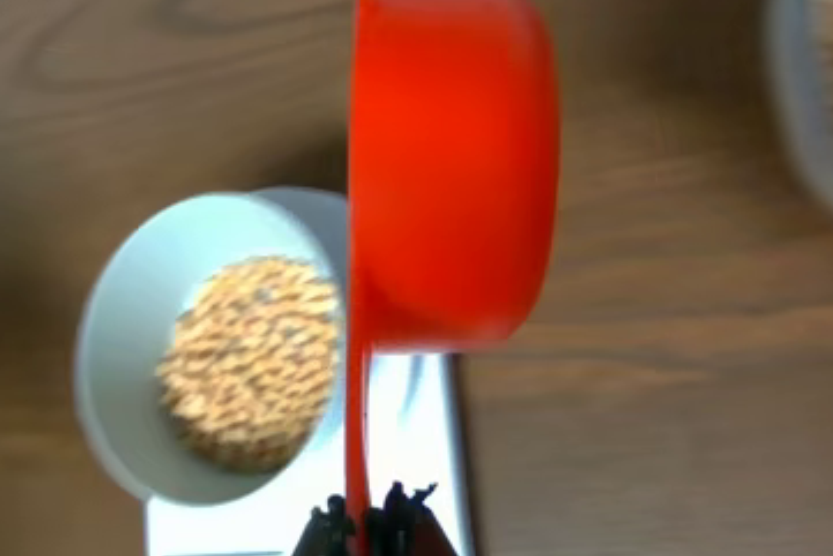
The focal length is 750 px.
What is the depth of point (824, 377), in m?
0.268
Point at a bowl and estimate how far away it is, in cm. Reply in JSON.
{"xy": [218, 229], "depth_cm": 31.0}
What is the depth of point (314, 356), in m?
0.307
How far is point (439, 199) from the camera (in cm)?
10.0
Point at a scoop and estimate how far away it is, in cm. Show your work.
Pixel: (455, 102)
Opposite edges: (352, 250), (548, 254)
Size in pixels = √((548 − 352)² + (254 − 250)²) = 196 px
True size ≈ 2.8 cm
Distance from the camera = focal length × true size / size in pixels = 750 × 2.8 / 196 = 10.7 cm
